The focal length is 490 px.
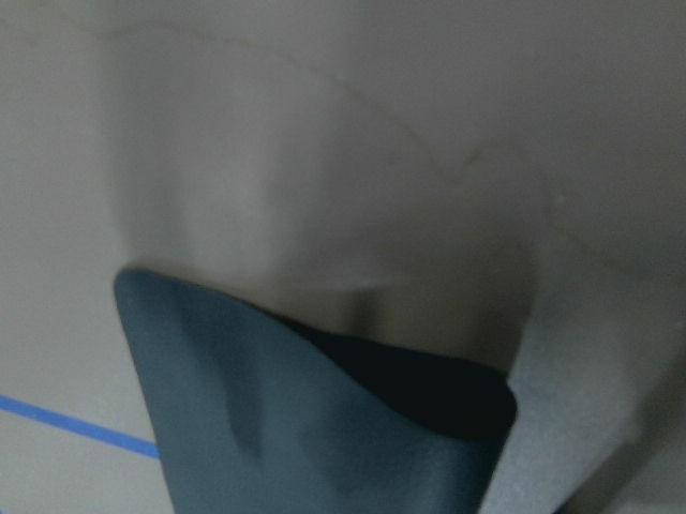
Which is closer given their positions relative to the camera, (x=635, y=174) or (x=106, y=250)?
(x=635, y=174)

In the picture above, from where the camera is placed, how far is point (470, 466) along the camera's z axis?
11.4cm

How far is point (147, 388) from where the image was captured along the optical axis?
15.7cm

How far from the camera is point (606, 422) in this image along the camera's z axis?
0.382ft

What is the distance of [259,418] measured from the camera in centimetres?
13.7

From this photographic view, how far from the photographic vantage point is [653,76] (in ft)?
0.232

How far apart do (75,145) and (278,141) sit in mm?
52

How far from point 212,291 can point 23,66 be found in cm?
6.5

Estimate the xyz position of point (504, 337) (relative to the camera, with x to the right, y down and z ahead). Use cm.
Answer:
(3.6, 1.9, 11.1)

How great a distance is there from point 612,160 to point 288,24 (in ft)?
0.188

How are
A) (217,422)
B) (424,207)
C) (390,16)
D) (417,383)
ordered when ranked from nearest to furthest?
(390,16), (424,207), (417,383), (217,422)

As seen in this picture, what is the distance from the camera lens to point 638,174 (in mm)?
80

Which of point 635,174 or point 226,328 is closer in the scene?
point 635,174

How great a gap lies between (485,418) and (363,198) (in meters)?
0.057

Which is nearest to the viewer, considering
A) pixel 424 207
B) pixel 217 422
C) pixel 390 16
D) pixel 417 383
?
pixel 390 16

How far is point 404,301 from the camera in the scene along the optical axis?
113 mm

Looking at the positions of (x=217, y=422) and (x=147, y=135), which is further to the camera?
(x=217, y=422)

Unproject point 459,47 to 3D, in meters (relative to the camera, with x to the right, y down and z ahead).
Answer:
(0.018, -0.032, 0.076)

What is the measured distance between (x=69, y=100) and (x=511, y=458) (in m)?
0.141

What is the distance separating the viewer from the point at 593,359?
0.351 ft

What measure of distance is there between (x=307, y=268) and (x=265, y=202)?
0.019 meters

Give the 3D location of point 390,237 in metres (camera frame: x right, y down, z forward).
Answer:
(0.010, -0.004, 0.104)

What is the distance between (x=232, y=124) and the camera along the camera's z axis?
0.324ft
